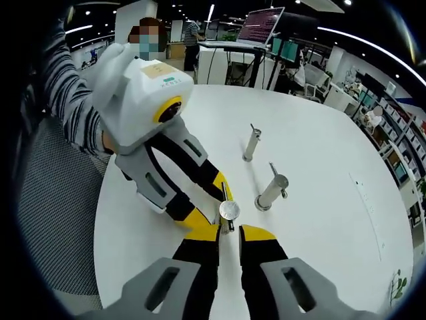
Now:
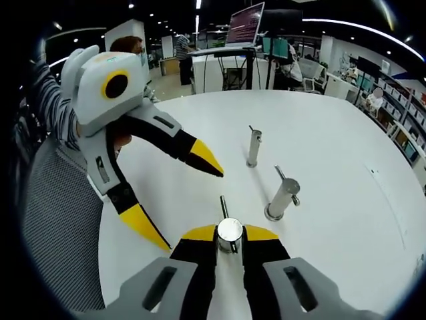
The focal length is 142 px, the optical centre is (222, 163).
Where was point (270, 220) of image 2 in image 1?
[259, 210]
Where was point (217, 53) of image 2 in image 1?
[227, 47]
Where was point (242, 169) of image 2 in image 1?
[238, 162]
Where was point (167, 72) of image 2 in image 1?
[171, 56]
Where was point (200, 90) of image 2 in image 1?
[203, 80]
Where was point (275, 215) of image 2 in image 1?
[264, 205]
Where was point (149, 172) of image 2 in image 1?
hidden
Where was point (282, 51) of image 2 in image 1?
[291, 54]
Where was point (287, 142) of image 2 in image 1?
[281, 144]
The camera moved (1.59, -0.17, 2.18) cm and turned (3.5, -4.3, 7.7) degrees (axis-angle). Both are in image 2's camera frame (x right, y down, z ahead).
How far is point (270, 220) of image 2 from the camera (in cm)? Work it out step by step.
Same point in image 1: (259, 210)
Lens distortion: too large to triangulate
Depth by eye ~ 16.1 cm
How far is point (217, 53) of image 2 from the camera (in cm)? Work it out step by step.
Same point in image 1: (227, 47)
Lens distortion: too large to triangulate
Depth by eye ~ 40.3 cm
